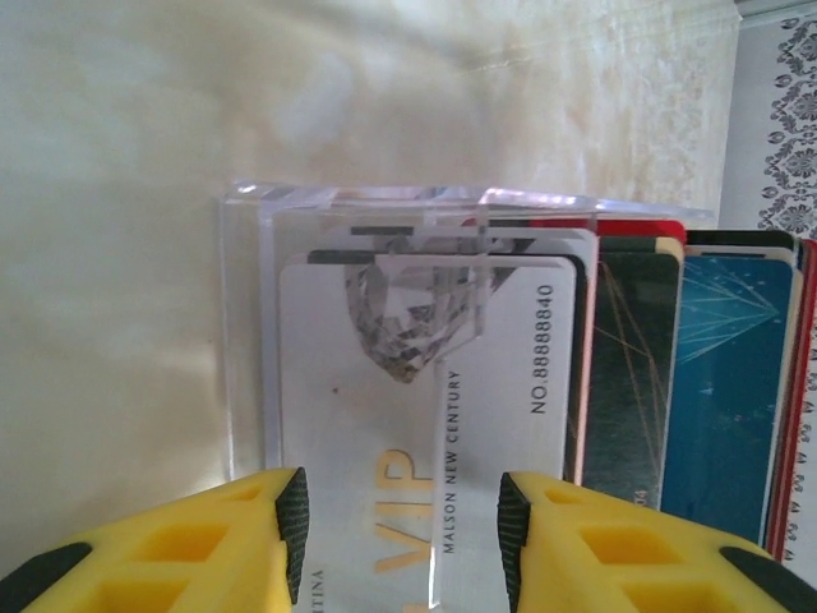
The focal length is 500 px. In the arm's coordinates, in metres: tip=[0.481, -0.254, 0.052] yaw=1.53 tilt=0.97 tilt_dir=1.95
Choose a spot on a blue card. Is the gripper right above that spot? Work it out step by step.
Blue card: pixel (735, 299)
Where the gripper would land: (344, 472)
Gap right in the image ≈ 0.064 m
Gap up in the image ≈ 0.035 m
Image right, in the arm's axes = (cos(yaw), sin(yaw)) = (cos(1.53), sin(1.53)) = (0.041, 0.999)
Image up, in the arm's axes = (-sin(yaw), cos(yaw)) = (-0.999, 0.041)
Move = gap right × image right + gap up × image up = 0.064 × (0.041, 0.999) + 0.035 × (-0.999, 0.041) = (-0.032, 0.065) m
Target = tip + move = (0.481, -0.254) + (-0.032, 0.065) = (0.449, -0.189) m
Length of the move = √((-0.032)² + 0.065²) = 0.072 m
Lined up (within 0.02 m)? 0.072 ≥ 0.02, so no
